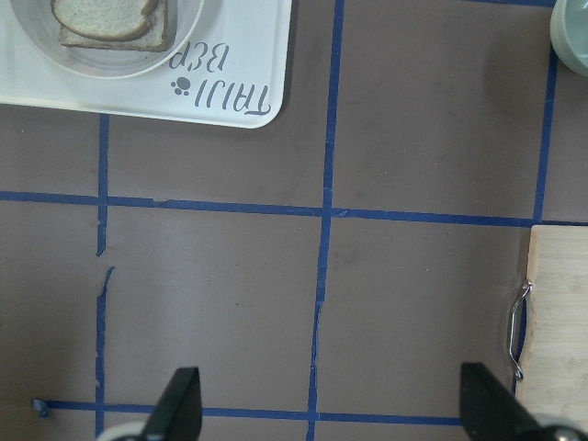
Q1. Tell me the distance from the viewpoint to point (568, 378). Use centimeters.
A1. Approximately 49 centimeters

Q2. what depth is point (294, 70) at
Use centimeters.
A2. Approximately 46 centimeters

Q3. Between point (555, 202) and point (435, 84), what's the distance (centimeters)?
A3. Approximately 19 centimeters

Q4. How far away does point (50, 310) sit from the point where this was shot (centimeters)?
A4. Approximately 47 centimeters

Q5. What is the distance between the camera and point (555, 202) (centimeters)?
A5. Approximately 48 centimeters

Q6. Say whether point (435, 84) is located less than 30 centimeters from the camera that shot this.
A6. No

